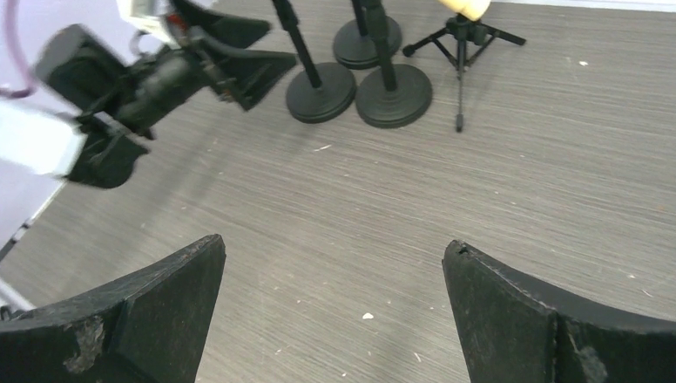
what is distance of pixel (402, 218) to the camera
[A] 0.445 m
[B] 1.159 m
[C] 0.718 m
A
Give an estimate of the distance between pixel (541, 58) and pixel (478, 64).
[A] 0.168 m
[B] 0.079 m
B
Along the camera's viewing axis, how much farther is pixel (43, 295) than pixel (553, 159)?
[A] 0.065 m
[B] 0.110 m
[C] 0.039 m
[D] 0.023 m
B
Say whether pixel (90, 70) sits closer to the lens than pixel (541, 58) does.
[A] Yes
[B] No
A
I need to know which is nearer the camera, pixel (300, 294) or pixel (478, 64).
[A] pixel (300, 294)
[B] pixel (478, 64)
A
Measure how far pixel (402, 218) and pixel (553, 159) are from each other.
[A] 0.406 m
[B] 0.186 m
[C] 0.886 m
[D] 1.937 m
B
